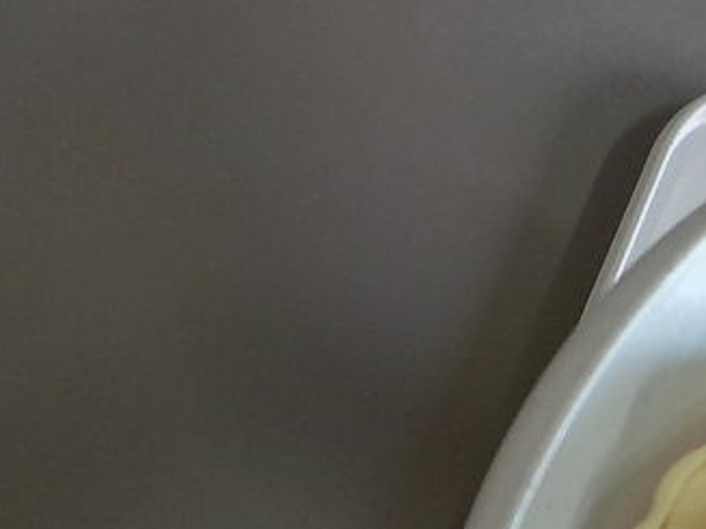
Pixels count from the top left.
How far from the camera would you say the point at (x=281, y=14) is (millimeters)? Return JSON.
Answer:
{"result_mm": 272}
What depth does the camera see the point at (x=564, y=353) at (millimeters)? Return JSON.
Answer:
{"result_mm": 179}
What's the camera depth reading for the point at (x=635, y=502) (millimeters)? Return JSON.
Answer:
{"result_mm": 180}
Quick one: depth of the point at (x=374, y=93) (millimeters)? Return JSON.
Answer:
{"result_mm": 281}
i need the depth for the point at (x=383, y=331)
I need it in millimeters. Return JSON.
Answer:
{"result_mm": 287}
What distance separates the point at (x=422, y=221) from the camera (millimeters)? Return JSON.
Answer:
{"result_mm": 288}
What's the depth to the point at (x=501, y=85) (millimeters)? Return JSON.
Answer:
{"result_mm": 292}
